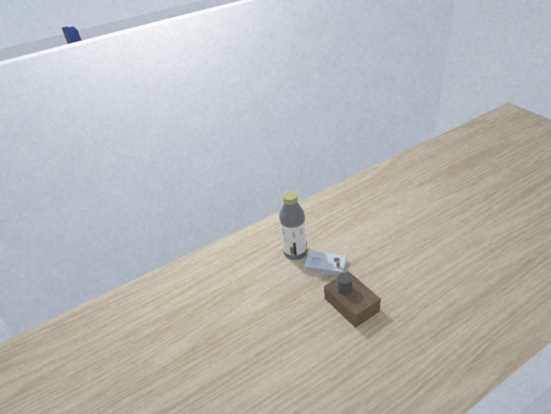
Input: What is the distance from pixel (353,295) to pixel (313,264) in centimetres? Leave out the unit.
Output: 14.0
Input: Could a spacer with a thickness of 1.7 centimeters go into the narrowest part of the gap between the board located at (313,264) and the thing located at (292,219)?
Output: no
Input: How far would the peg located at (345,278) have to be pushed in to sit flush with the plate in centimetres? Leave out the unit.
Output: 3.3
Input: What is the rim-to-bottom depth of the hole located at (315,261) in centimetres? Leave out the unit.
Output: 0.4
